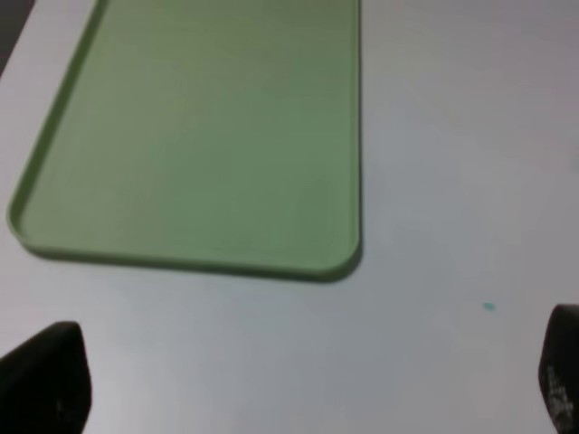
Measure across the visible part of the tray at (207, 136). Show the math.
Real size ≈ 26.2 cm
Edge pixels: (38, 140), (359, 140)
Size in pixels = 359 − 38 = 321 px
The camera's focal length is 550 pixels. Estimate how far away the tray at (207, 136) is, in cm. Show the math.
Depth = focal length × real size ÷ size in pixels = 550 × 26.2 ÷ 321 = 44.9 cm
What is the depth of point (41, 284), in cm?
37.8
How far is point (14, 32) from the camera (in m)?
0.545
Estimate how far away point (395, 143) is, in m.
0.475
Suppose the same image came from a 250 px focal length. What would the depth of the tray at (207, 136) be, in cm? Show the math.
Depth = focal length × real size ÷ size in pixels = 250 × 26.2 ÷ 321 = 20.4 cm
